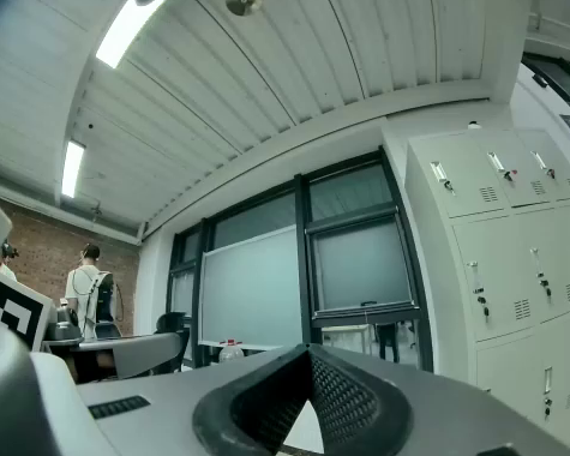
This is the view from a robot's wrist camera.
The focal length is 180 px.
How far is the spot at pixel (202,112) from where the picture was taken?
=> Close to 1606 millimeters.
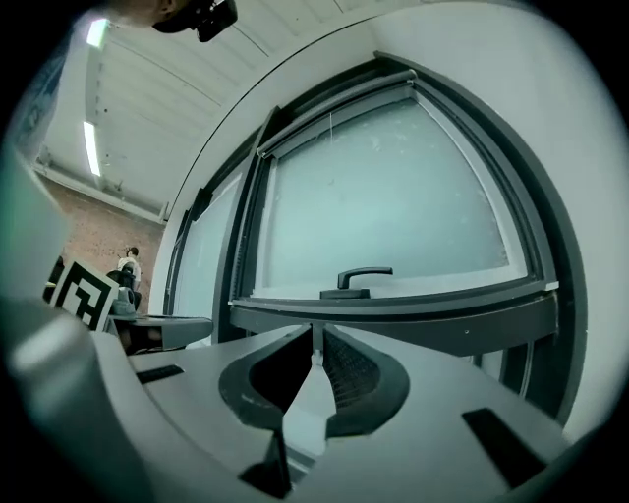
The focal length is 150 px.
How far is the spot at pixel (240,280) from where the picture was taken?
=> Close to 507 millimeters.
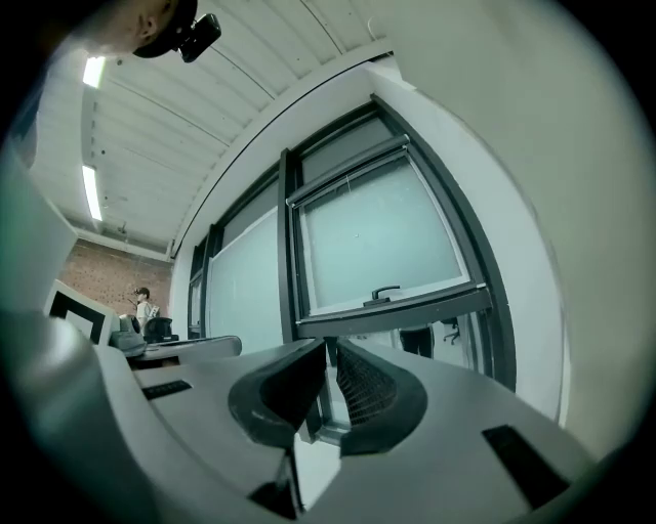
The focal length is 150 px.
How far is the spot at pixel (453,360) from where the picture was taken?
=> Close to 471 millimeters.
